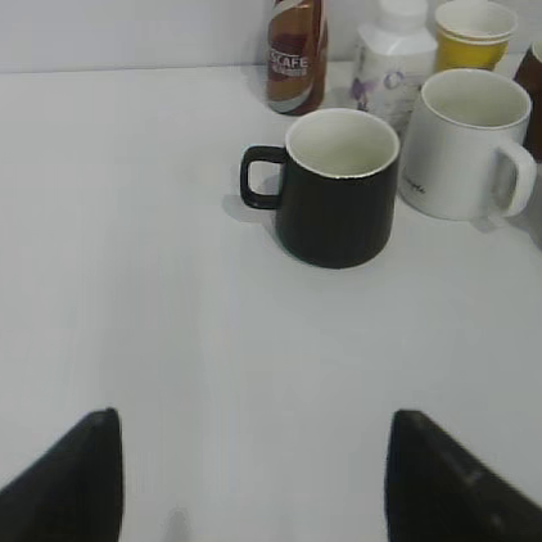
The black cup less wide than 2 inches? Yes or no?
No.
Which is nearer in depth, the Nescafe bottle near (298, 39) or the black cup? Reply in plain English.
The black cup is closest.
